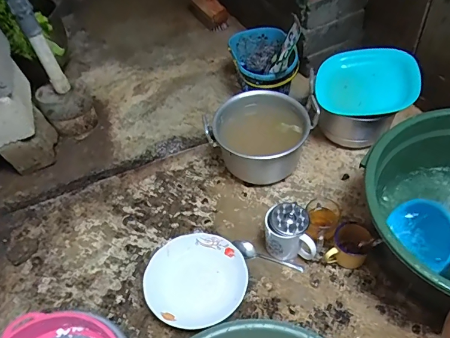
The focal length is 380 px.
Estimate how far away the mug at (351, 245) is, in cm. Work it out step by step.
Edge pixels: (360, 224), (340, 266)
Physical span ≈ 9.3 cm
Span in the image = sqrt((360 - 340)^2 + (266 - 224)^2) = 47 px
Distance from the camera = focal length * physical span / span in the image = 380 * 9.3 / 47 = 75.2 cm
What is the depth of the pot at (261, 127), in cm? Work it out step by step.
Edge pixels: (210, 144), (319, 108)
Physical span ≈ 27.2 cm
Span in the image = sqrt((319 - 210)^2 + (144 - 108)^2) = 115 px
Distance from the camera = focal length * physical span / span in the image = 380 * 27.2 / 115 = 89.9 cm
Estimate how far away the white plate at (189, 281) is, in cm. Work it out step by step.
Edge pixels: (142, 281), (248, 281)
Physical span ≈ 20.8 cm
Span in the image = 248 - 142 = 106 px
Distance from the camera = focal length * physical span / span in the image = 380 * 20.8 / 106 = 74.6 cm
